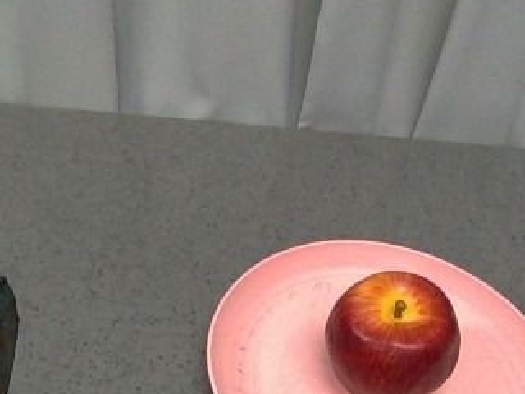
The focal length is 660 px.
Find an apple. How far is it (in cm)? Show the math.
Position in the image: (392, 332)
Opposite edges: (333, 369), (453, 309)
Span in the image = √((453 - 333)² + (369 - 309)²) = 134 px
Physical span ≈ 8.0 cm
Distance = focal length · physical span / span in the image = 660 · 8.0 / 134 = 39.4 cm
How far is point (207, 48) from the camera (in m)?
0.689
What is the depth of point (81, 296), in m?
0.495
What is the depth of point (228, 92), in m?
0.711
